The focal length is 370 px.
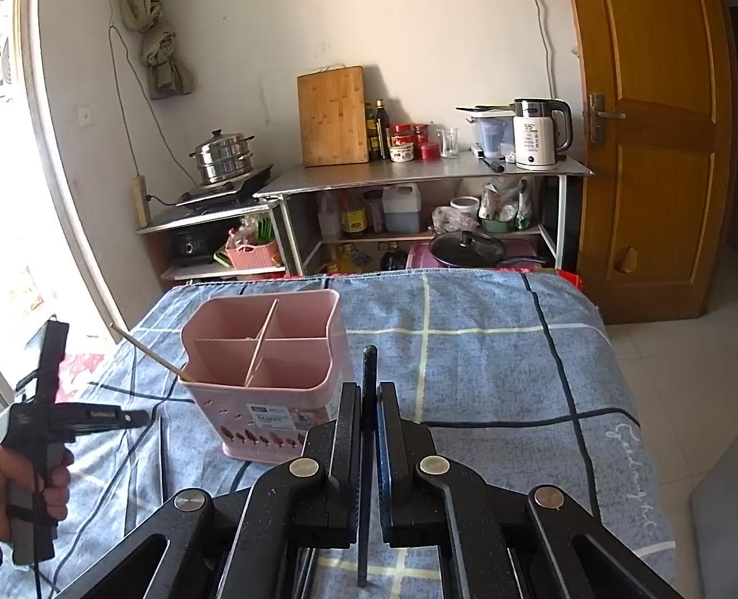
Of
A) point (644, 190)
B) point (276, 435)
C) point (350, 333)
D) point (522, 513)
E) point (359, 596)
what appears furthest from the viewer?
point (644, 190)

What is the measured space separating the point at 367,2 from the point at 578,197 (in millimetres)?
1201

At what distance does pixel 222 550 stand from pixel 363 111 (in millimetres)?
1601

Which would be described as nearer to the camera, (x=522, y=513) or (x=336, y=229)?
(x=522, y=513)

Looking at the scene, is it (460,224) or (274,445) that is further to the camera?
(460,224)

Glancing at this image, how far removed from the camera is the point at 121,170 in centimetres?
127.9

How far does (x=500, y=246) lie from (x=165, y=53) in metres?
1.804

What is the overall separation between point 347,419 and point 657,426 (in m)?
1.356

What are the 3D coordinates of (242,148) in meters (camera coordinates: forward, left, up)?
(1.402, 0.535, 0.640)

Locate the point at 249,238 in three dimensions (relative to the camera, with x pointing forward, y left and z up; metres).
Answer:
(1.412, 0.477, 0.246)

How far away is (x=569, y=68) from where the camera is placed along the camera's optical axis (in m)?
1.188

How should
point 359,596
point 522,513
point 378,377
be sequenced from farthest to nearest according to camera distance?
point 378,377
point 359,596
point 522,513

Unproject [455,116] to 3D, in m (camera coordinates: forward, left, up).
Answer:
(1.420, -0.375, 0.790)

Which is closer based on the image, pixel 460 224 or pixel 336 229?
pixel 460 224

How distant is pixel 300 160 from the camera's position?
1.644m

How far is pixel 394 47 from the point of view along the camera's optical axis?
51.45 inches

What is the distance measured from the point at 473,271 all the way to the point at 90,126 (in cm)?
156.5

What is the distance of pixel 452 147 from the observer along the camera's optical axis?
1.379 meters

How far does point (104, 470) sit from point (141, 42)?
1.887 m

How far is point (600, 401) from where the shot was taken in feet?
1.044

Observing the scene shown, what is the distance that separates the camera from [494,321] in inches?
18.67

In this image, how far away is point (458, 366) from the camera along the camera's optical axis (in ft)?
1.350

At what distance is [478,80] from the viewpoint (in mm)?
1317
